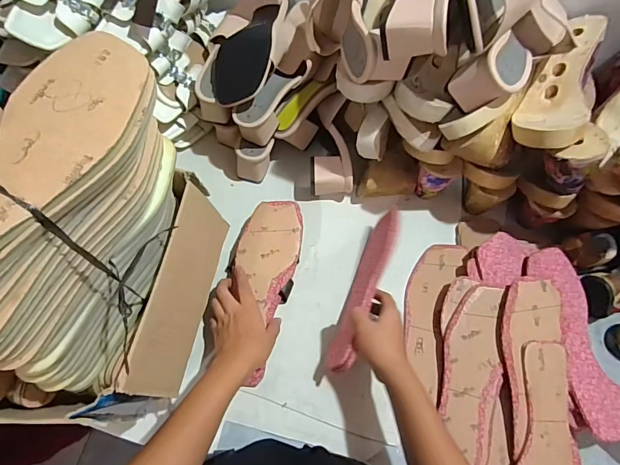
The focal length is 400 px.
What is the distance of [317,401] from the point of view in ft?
1.76

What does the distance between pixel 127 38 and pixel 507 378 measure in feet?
2.19

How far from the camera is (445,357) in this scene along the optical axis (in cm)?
55.2

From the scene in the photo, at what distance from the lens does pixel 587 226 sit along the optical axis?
64.8cm

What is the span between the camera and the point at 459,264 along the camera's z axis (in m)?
0.62

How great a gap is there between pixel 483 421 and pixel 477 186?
0.31 metres

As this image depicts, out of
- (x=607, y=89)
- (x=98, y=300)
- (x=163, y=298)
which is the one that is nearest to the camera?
(x=98, y=300)

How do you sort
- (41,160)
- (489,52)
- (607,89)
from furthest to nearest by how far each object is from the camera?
(607,89), (489,52), (41,160)

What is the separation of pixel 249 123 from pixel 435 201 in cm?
34.4

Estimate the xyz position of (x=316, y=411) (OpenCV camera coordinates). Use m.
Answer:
(0.005, 0.238, 0.532)

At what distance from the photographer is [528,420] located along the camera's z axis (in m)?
0.52

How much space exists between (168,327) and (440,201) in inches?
19.39

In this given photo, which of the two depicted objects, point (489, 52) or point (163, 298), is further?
point (489, 52)

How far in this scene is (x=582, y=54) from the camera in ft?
1.83

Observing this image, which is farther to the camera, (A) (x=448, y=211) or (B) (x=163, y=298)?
(A) (x=448, y=211)

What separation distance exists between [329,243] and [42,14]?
51.2cm

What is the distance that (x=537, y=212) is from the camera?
0.62 m

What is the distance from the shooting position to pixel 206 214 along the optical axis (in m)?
0.47

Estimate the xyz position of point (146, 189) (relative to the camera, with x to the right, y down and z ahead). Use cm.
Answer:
(-14.3, -3.7, 33.6)

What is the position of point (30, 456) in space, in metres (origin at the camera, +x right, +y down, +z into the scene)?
(-0.763, 0.612, 1.005)

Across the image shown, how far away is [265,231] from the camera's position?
1.924 feet

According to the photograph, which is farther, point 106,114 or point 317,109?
point 317,109

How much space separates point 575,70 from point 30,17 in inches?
28.05
